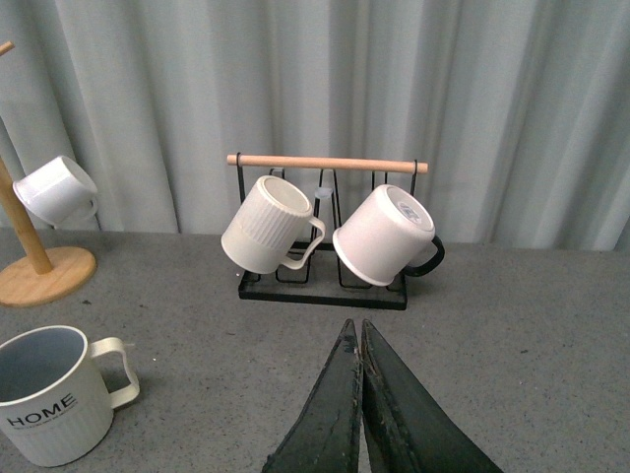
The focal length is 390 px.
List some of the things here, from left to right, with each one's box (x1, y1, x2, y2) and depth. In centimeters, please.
1. white mug: [0, 325, 140, 467], 30.3 cm
2. wooden mug tree: [0, 157, 96, 306], 55.7 cm
3. gray curtain: [0, 0, 630, 250], 56.1 cm
4. white mug: [13, 156, 97, 227], 49.2 cm
5. white mug: [221, 175, 326, 274], 45.1 cm
6. black metal mug rack: [227, 153, 444, 310], 56.0 cm
7. white mug: [333, 184, 444, 287], 42.4 cm

